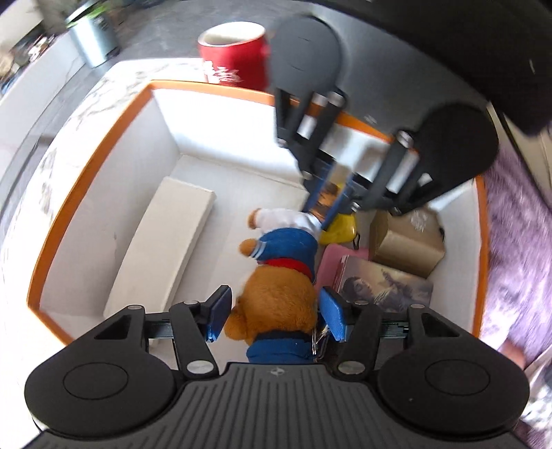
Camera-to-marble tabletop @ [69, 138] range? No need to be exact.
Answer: 292 millimetres
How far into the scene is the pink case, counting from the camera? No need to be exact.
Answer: 217 millimetres
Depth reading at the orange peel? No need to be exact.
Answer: Can't see any orange peel
